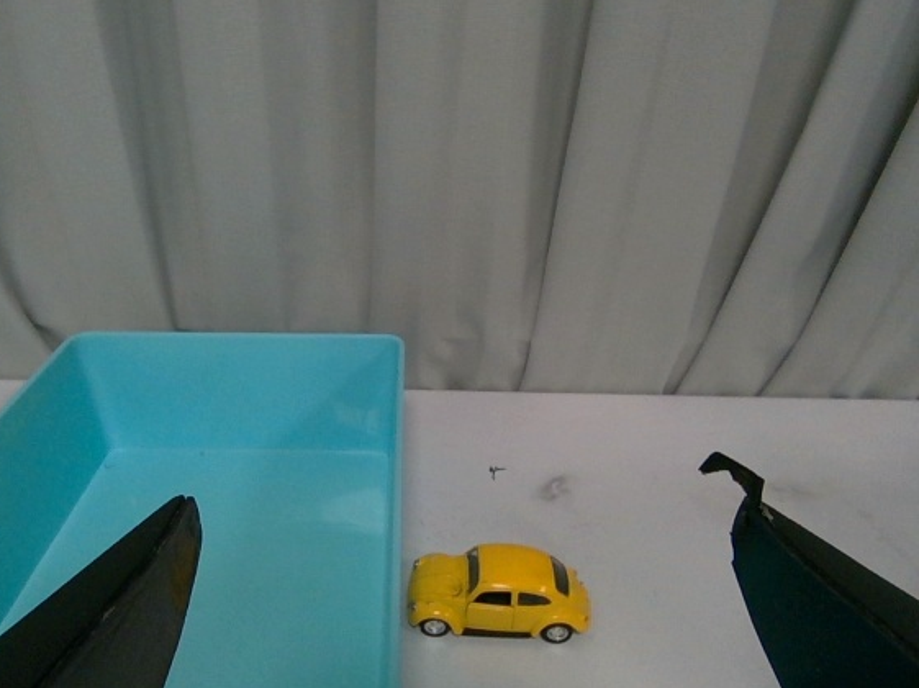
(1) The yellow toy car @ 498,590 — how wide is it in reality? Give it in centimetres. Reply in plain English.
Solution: The yellow toy car @ 498,590 is roughly 5.0 centimeters across.
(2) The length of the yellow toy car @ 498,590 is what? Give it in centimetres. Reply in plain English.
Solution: Measured end to end, the yellow toy car @ 498,590 is approximately 10.3 centimeters.
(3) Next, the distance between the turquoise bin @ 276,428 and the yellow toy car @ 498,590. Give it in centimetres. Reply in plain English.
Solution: The estimated distance from the yellow toy car @ 498,590 to the turquoise bin @ 276,428 is 22.4 centimeters.
